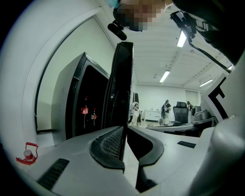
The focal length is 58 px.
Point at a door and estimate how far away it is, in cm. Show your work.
Position in the image: (120, 88)
Edge pixels: (108, 84), (130, 86)
Size in the image = sqrt((130 - 108)^2 + (86 - 84)^2) = 22 px
True size: about 4.3 cm
Distance from the camera = focal length * true size / size in the image = 58 * 4.3 / 22 = 11.3 cm
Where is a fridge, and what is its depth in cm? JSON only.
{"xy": [76, 103], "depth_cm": 16.5}
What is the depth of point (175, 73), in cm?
260.4
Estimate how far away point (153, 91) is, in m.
4.018
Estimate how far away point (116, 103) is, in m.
0.108
